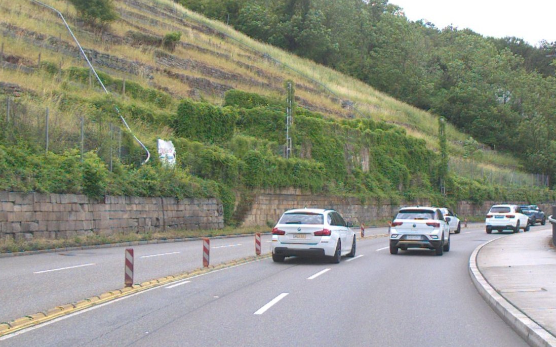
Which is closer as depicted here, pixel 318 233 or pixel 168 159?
pixel 318 233

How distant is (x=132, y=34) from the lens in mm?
58110

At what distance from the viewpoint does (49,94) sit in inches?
1506

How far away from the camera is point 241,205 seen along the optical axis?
43.9 metres

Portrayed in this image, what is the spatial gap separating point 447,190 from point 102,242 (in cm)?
4965

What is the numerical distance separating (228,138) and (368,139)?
63.9 feet

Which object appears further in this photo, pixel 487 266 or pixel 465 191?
pixel 465 191

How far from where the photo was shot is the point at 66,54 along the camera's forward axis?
1826 inches

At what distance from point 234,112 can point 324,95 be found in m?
31.0

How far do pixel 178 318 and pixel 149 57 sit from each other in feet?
152

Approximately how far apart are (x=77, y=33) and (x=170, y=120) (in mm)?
10377

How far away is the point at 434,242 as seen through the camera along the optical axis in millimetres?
26176

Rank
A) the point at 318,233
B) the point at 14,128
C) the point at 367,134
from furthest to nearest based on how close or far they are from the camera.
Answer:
the point at 367,134
the point at 14,128
the point at 318,233

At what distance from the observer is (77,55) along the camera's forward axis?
4701 centimetres

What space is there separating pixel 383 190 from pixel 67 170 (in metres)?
38.3

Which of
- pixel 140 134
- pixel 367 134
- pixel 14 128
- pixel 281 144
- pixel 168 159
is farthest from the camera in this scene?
pixel 367 134

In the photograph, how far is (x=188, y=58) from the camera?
64.6m

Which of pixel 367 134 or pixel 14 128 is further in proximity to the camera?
pixel 367 134

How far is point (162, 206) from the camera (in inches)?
1372

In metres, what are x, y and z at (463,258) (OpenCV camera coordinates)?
(5.73, 2.51, 24.99)

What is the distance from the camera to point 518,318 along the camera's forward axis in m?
10.6

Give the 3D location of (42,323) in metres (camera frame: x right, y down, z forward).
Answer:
(-3.01, 1.83, 10.55)

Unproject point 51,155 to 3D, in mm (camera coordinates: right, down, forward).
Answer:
(-7616, -589, 28092)
